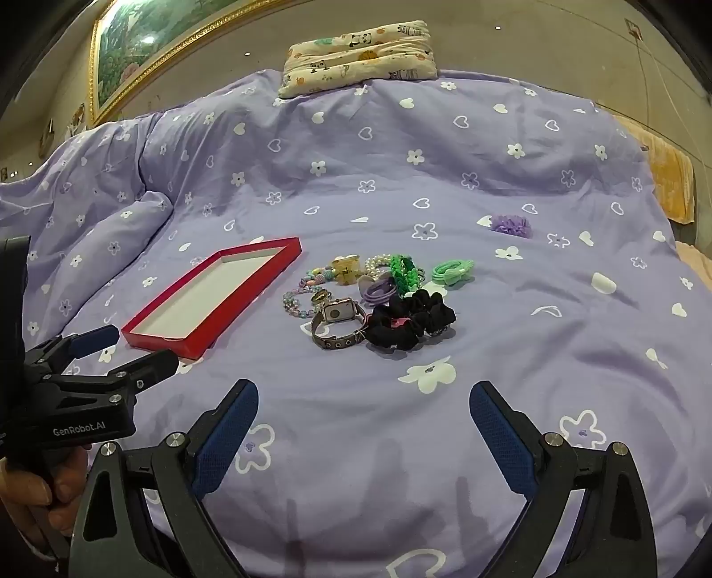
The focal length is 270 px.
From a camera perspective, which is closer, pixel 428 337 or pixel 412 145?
pixel 428 337

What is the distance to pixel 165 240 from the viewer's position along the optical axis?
681 millimetres

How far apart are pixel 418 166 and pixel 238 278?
18.53 inches

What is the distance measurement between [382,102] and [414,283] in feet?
1.818

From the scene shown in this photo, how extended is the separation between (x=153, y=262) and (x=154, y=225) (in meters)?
0.225

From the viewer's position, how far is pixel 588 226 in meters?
0.421

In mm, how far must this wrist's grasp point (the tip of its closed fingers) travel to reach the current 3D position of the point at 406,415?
60

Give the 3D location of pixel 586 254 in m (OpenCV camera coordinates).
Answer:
(0.346, -0.078, 0.313)

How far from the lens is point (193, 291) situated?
0.436m

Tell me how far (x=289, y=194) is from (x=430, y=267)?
469 millimetres

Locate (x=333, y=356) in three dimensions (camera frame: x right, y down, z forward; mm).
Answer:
(-25, 45, 237)

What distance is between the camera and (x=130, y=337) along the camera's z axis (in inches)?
11.53

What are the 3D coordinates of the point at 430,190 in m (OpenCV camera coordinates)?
(0.154, -0.254, 0.560)

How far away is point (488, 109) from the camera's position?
0.496 meters

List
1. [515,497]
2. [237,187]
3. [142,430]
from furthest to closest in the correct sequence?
[237,187], [142,430], [515,497]

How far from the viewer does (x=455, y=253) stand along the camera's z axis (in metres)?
0.375

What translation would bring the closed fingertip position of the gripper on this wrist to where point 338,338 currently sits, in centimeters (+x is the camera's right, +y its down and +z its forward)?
(-2.2, -0.6, 11.7)

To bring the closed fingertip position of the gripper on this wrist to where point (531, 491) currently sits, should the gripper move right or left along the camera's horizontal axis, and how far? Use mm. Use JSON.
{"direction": "right", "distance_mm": 49}

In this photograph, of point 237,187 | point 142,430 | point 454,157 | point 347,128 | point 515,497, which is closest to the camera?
point 515,497

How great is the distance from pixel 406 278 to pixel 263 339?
17.2 cm

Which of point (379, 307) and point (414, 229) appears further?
point (414, 229)

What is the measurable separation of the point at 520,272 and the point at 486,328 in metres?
0.126

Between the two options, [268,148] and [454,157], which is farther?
[268,148]

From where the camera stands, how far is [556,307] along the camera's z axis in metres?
0.243

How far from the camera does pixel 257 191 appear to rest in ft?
2.155

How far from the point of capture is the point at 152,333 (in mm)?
333

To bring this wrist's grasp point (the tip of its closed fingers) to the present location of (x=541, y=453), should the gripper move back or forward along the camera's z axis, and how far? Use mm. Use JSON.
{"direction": "back", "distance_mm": 70}
